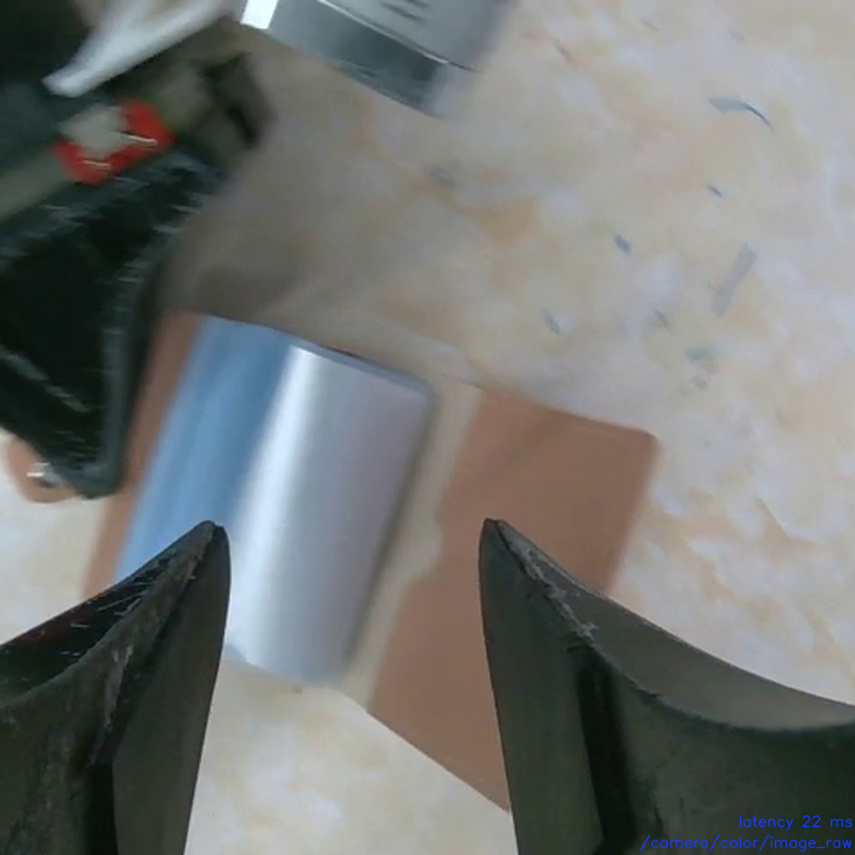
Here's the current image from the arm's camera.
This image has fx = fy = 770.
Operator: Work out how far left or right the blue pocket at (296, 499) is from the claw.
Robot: Left 0.018 metres
